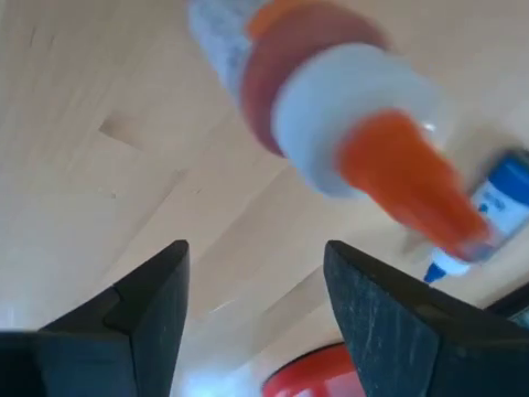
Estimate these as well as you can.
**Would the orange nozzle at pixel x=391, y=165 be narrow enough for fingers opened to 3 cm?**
yep

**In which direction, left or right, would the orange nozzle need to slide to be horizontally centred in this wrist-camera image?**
left

